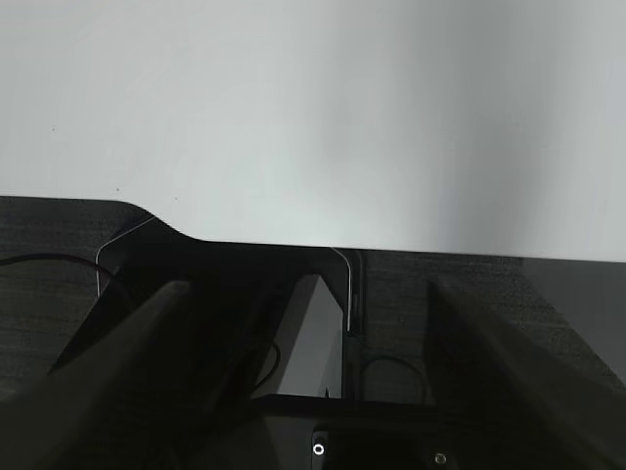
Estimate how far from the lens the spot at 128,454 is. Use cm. 8.1 cm
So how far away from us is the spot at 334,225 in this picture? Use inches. 11.9 in
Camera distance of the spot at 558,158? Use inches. 10.9 in
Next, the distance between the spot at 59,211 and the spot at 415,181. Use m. 1.252 m
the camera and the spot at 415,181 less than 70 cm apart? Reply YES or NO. YES
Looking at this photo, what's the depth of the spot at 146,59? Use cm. 29.7 cm
